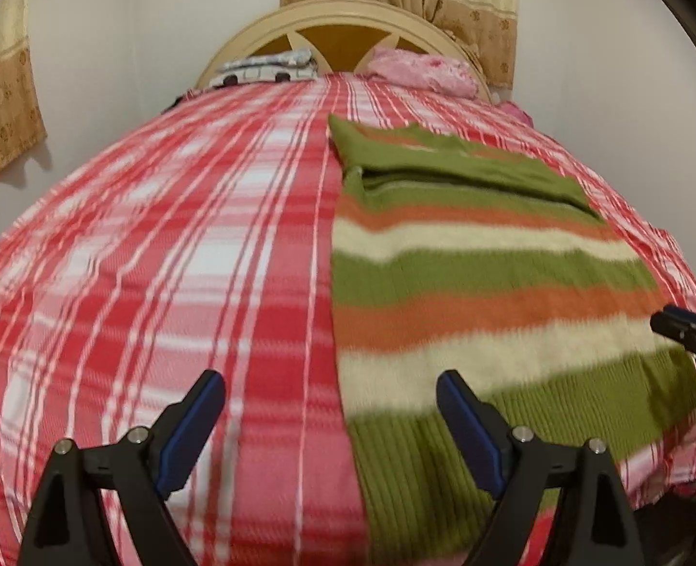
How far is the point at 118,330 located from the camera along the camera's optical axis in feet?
0.502

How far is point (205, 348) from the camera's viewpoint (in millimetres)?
152

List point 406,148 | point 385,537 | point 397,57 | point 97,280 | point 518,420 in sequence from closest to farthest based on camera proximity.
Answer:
point 385,537 < point 518,420 < point 97,280 < point 406,148 < point 397,57

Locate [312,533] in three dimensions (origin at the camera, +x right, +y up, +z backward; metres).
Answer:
(-0.013, -0.106, -0.092)

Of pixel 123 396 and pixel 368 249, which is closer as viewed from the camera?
pixel 123 396

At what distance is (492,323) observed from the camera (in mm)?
164

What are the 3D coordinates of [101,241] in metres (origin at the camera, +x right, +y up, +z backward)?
(-0.250, 0.046, -0.222)

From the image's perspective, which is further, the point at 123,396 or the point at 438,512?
the point at 123,396

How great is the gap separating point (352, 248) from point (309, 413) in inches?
4.73

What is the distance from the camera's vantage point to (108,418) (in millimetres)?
113

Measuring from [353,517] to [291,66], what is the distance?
1570mm

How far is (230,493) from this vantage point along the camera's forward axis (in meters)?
0.101

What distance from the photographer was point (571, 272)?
19.5 centimetres

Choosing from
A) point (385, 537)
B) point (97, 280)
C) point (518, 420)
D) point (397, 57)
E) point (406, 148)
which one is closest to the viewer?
point (385, 537)

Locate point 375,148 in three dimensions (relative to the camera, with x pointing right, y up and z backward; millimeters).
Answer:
(34, 161, -327)

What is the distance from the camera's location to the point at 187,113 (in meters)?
0.679

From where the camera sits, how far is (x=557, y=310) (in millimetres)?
169

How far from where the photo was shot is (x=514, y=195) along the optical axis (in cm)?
29.7

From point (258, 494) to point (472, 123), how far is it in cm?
81.8

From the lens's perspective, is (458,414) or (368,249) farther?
(368,249)

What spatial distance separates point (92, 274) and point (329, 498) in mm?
255

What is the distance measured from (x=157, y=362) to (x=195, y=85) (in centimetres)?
188.4

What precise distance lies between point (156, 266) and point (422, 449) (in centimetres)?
21.9
